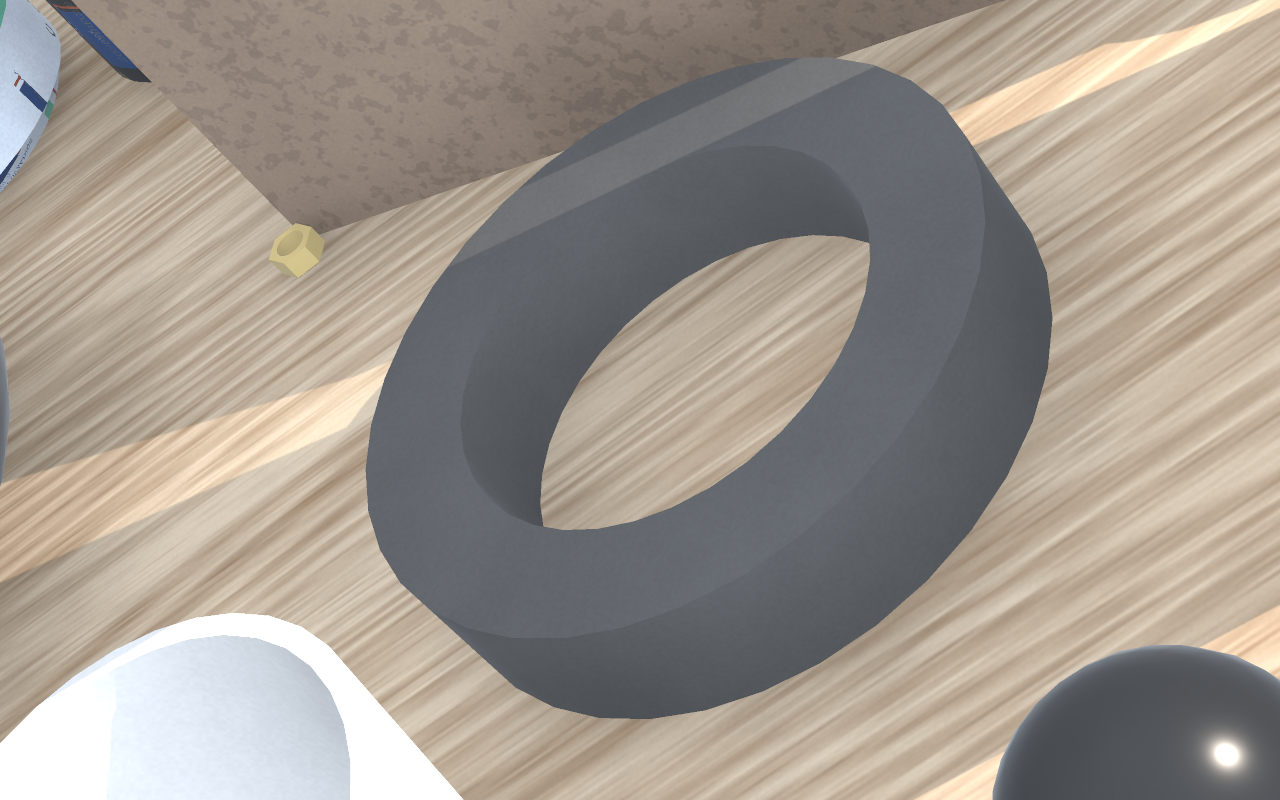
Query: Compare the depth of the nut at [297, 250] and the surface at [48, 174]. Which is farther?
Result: The surface at [48, 174].
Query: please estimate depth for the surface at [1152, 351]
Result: 36.4 cm.
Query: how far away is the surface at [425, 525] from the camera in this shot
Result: 39.3 cm.
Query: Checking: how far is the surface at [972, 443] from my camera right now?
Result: 35.8 cm.
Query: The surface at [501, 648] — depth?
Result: 37.3 cm.
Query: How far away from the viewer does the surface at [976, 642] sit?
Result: 34.9 cm.
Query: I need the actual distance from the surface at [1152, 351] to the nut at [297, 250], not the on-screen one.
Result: 19.9 cm.
